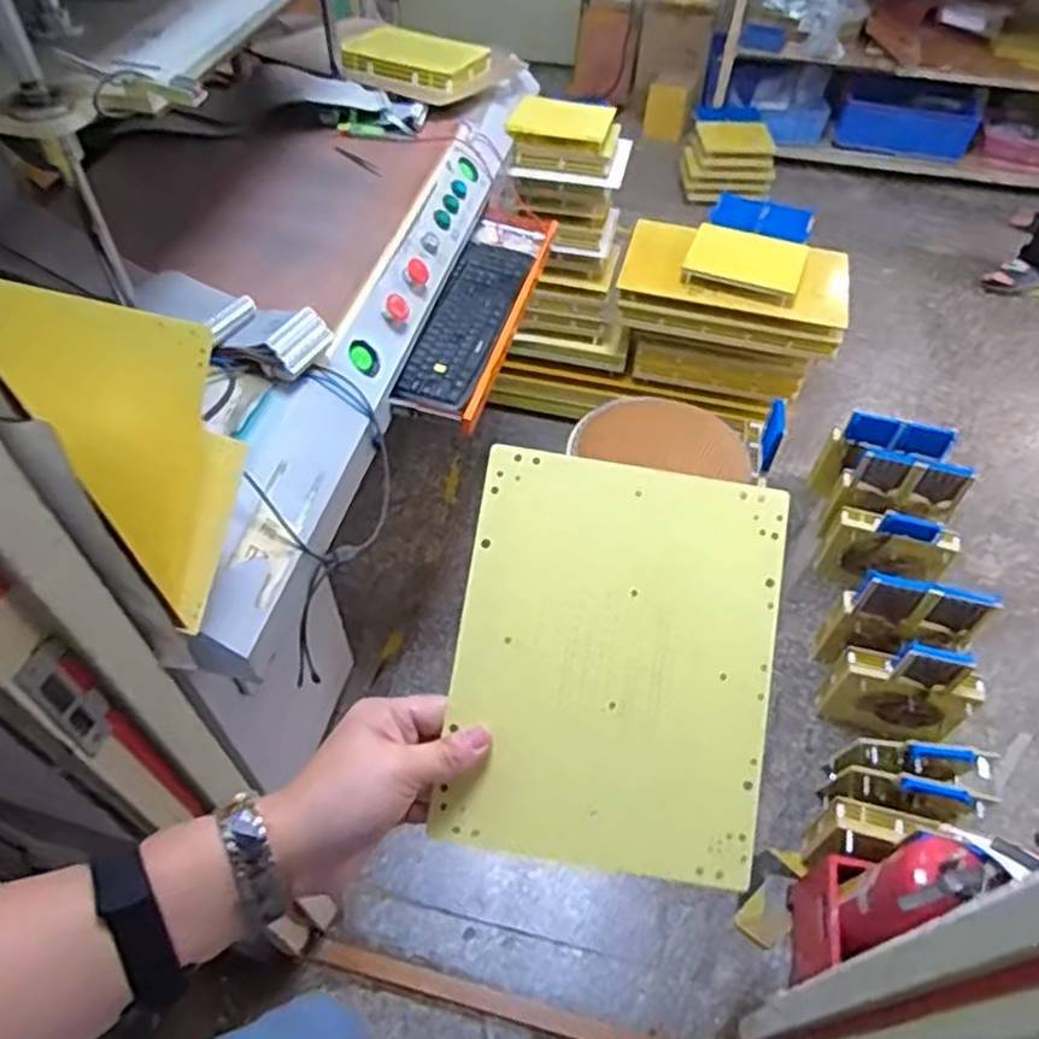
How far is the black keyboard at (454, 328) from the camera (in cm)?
125.4
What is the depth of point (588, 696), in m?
0.48
